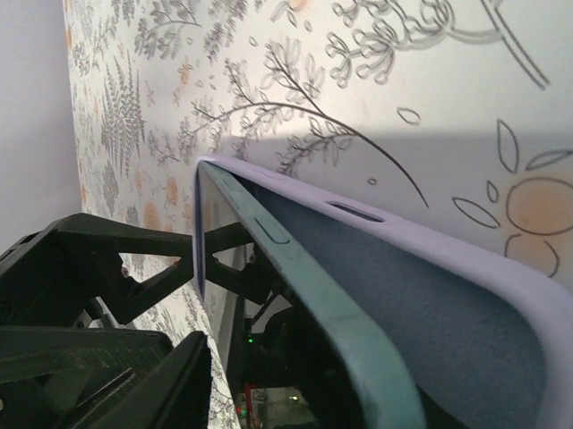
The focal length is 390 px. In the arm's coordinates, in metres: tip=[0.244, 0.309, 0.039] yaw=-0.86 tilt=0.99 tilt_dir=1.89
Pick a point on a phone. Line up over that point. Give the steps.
Phone: at (485, 325)
Spot straight below the gripper: (364, 326)
Gap right in the image ≈ 0.035 m
Gap up in the image ≈ 0.013 m
Image right, in the arm's axes = (cos(yaw), sin(yaw)) = (cos(-0.86), sin(-0.86)) = (0.652, -0.758)
Image up, in the arm's axes = (-sin(yaw), cos(yaw)) = (0.758, 0.652)
Move = gap right × image right + gap up × image up = 0.035 × (0.652, -0.758) + 0.013 × (0.758, 0.652) = (0.033, -0.018) m
Goal = tip + move = (0.244, 0.309) + (0.033, -0.018) = (0.277, 0.291) m
Distance to move = √(0.033² + (-0.018)²) = 0.038 m
Lined up before moving (within 0.02 m)? 0.038 ≥ 0.02, so no
